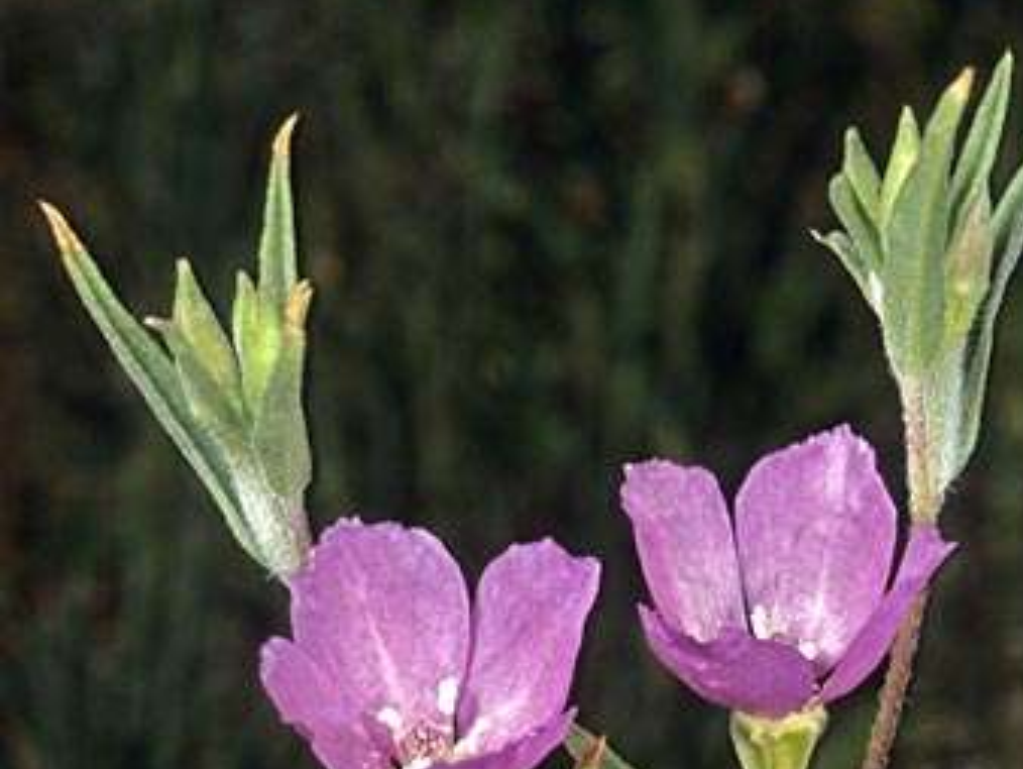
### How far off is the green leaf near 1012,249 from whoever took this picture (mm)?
About 284 millimeters from the camera.

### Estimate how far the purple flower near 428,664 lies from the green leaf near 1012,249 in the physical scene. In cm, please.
~4.5 centimeters

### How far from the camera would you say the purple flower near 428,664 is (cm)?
Somewhere near 28.8 centimeters.

